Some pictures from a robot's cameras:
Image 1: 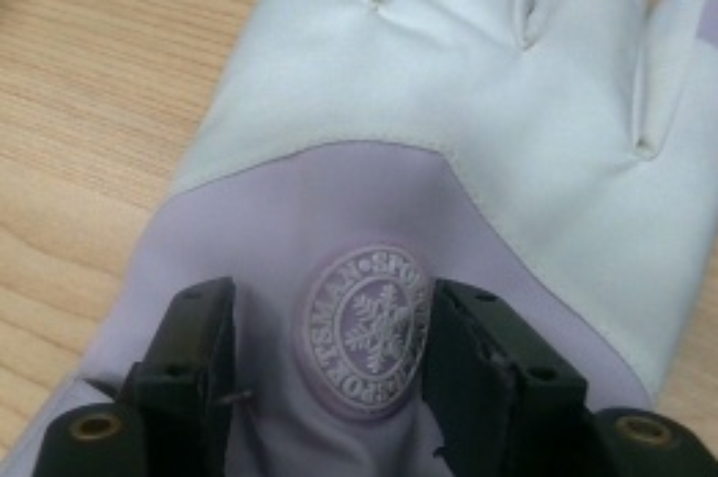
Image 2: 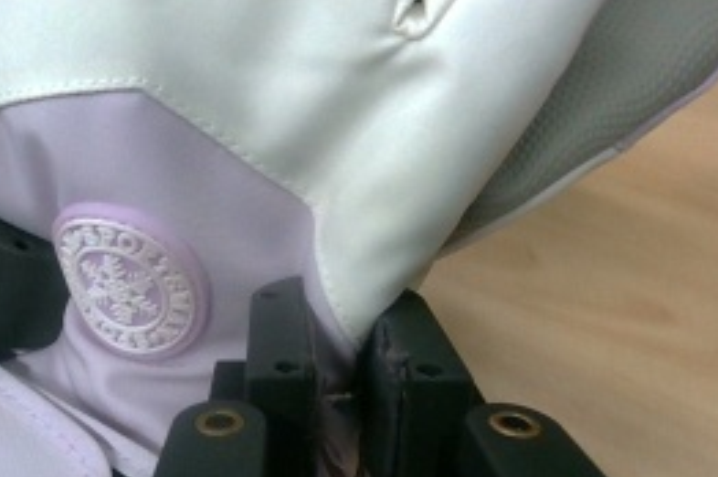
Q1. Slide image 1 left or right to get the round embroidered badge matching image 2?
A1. left

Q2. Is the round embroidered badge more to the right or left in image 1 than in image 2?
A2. right

